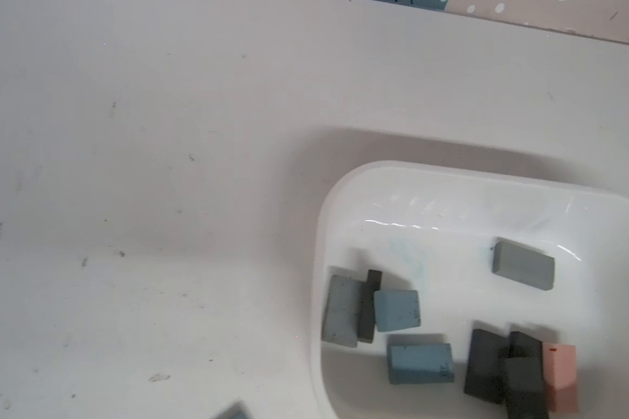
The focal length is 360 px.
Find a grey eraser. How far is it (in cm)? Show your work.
Location: (520, 264)
Edge pixels: (493, 254), (553, 275)
Apparent size = √((553 − 493)² + (275 − 254)²) = 64 px
Actual size ≈ 5.1 cm
Distance from the camera = focal length × actual size ÷ apparent size = 360 × 5.1 ÷ 64 = 28.7 cm
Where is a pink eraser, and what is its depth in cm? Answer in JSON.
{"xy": [559, 354], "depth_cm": 25.8}
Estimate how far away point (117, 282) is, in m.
0.26
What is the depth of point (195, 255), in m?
0.27
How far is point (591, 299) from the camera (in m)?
0.29
